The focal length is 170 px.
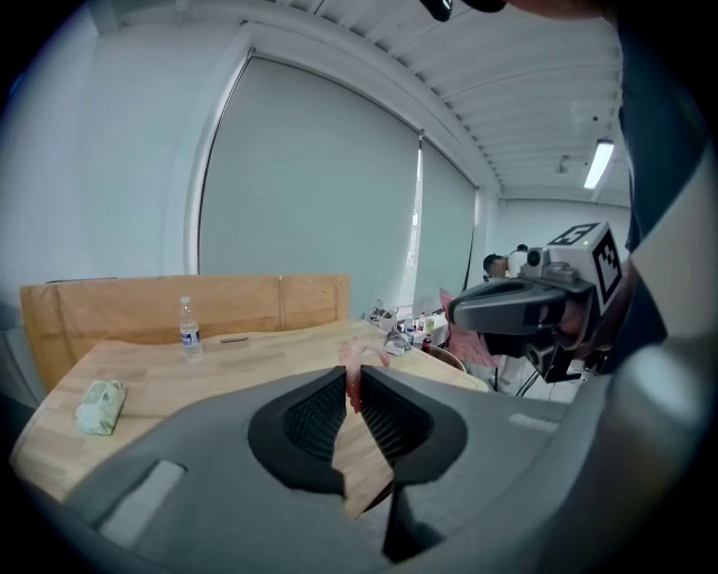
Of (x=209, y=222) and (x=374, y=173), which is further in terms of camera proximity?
(x=374, y=173)

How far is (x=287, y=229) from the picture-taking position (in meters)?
1.004

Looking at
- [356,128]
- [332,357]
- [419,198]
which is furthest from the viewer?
[419,198]

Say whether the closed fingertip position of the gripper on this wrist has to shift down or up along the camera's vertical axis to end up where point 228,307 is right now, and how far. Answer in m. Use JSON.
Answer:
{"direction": "down", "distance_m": 0.053}

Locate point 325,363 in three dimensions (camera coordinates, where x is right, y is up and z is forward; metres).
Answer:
(-0.116, -0.289, 0.578)

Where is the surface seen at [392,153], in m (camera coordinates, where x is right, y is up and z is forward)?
(0.329, 1.268, 1.369)

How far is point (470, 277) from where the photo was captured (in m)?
2.822

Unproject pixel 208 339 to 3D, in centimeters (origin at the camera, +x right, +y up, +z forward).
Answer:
(-66.2, -24.2, 58.6)

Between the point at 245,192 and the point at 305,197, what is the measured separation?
38.2 cm

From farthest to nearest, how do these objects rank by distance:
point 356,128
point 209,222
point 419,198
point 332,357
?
point 419,198 → point 356,128 → point 209,222 → point 332,357

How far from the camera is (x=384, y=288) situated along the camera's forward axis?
161.1 centimetres

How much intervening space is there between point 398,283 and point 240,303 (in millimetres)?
1413

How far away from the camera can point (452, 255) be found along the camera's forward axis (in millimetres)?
2300

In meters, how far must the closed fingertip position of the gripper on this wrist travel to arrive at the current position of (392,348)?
0.620

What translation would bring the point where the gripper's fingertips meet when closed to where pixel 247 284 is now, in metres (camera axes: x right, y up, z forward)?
(-0.523, 0.055, 0.599)

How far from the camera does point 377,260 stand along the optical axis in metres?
1.499

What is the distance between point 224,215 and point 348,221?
2.742 ft

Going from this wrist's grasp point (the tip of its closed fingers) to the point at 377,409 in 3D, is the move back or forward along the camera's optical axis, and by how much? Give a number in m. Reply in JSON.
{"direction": "back", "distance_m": 0.024}

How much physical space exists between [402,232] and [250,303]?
1.441 meters

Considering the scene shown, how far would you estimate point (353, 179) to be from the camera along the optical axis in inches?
47.61

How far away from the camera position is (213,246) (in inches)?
29.87

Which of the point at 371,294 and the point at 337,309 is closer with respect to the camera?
the point at 337,309

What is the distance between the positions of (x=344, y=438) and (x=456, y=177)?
10.040 feet

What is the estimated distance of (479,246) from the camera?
2688mm

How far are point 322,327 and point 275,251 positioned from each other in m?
0.556

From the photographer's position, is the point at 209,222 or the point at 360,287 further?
the point at 360,287

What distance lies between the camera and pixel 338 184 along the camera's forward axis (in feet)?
3.749
